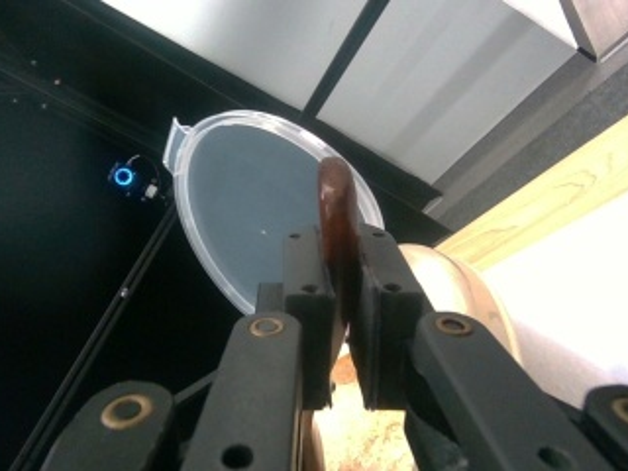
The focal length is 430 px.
### More than 0.6 feet between the camera and point <613, 207>? (Y/N)
Y

### From the camera's viewpoint, is point <399, 67> closer in than the spoon at <336, 222>? (Y/N)
N

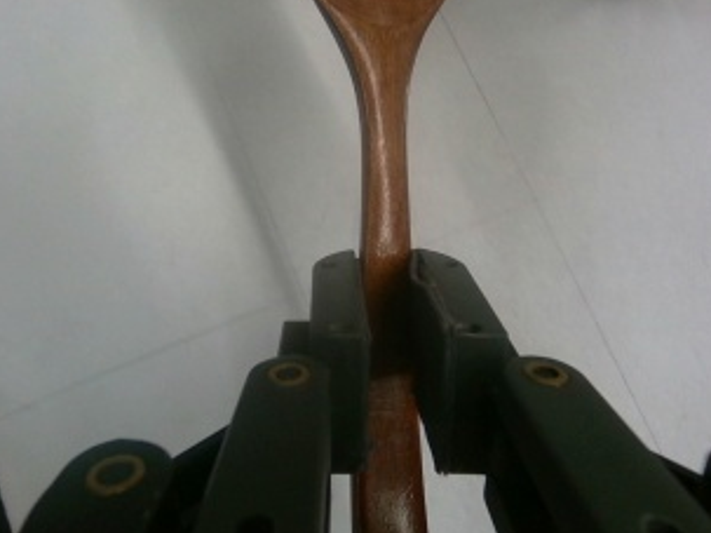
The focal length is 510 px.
### More than 0.1 feet between the camera and point <500, 442>? (Y/N)
Y

### From the camera's viewpoint, is point <461, 362> closer in than point <139, 428>? (Y/N)
Y

